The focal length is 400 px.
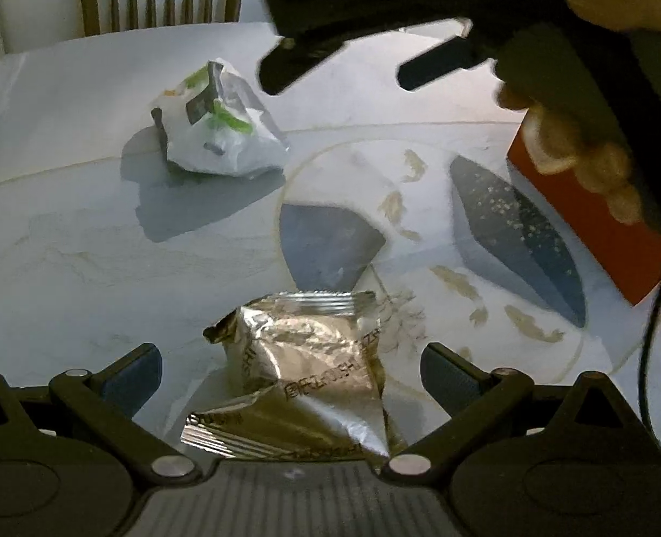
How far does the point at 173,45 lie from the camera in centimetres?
41.1

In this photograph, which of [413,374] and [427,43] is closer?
[413,374]

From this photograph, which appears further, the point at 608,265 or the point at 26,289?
the point at 608,265

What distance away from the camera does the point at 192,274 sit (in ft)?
0.718

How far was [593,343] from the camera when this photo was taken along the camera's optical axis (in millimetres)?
249

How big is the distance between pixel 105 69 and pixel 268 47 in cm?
20.1

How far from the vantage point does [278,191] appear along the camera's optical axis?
0.277 meters

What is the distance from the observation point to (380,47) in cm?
52.2

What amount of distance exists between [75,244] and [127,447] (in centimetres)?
19.7

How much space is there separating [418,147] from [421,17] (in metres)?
0.261

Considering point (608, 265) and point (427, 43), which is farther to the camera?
point (427, 43)

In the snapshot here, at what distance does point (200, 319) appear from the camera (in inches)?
7.97

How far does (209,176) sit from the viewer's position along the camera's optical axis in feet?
0.893

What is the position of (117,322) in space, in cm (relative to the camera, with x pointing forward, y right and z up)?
(18.9, -11.0, -3.0)

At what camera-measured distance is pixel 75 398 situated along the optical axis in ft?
0.247

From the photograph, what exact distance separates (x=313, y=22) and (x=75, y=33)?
115.4 centimetres

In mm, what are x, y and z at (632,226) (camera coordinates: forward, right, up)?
(272, 259, 31)
